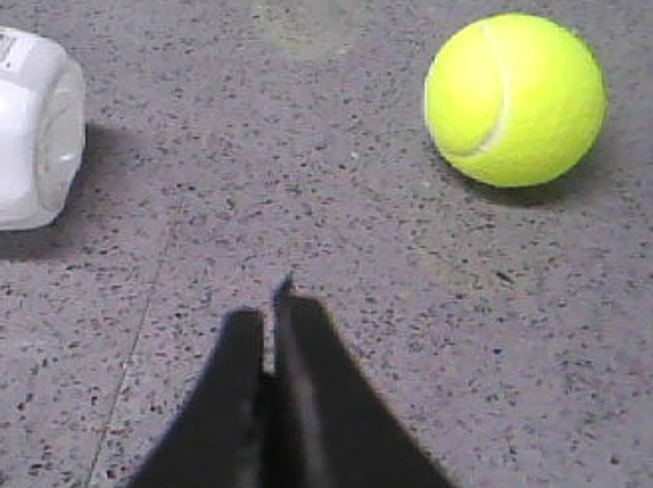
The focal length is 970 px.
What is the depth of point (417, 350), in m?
0.327
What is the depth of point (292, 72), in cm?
44.6
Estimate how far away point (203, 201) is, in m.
0.379
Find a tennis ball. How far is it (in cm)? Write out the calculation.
Location: (513, 92)
Edges: (423, 100), (604, 100)
Apparent span = 604 - 423 = 181 px
Actual span ~ 6.6 cm
Distance from the camera = focal length * actual span / apparent span = 970 * 6.6 / 181 = 35.4 cm
